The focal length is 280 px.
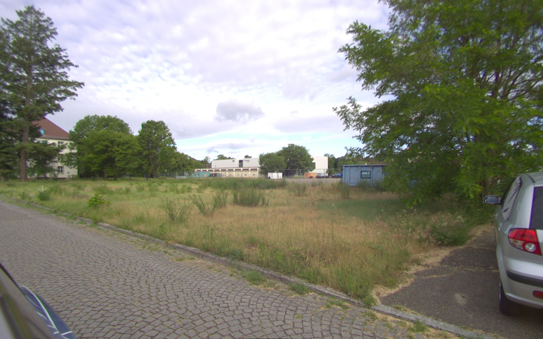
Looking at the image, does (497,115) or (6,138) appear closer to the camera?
(497,115)

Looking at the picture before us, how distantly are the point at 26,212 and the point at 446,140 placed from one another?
16905mm

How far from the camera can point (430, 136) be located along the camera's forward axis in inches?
299

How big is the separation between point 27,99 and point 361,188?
186 ft

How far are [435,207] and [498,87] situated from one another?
3.33 meters

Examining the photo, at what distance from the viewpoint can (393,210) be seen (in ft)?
27.9

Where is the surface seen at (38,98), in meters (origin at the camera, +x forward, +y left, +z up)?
(47.29, 38.31, 11.49)

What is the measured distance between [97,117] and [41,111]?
109 ft

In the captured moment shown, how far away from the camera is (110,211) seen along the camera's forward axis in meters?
10.4

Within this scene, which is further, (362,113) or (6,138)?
(6,138)

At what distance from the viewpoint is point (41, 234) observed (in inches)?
294

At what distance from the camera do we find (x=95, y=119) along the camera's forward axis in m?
77.1

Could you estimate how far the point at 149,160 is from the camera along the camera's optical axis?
185 ft

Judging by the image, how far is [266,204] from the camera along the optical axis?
12604 mm

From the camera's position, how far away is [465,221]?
20.6 ft

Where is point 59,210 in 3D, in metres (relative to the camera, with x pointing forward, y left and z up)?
(12.19, 8.97, -1.77)

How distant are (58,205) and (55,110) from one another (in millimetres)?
45188

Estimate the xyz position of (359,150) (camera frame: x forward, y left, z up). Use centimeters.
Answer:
(837, -273, 53)

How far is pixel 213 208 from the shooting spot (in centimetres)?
1207

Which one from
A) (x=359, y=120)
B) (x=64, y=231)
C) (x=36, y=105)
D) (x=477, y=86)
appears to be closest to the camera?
(x=477, y=86)

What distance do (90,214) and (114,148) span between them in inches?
2275

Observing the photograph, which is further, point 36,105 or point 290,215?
point 36,105

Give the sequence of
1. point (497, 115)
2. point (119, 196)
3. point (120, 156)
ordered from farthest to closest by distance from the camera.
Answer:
point (120, 156) > point (119, 196) > point (497, 115)
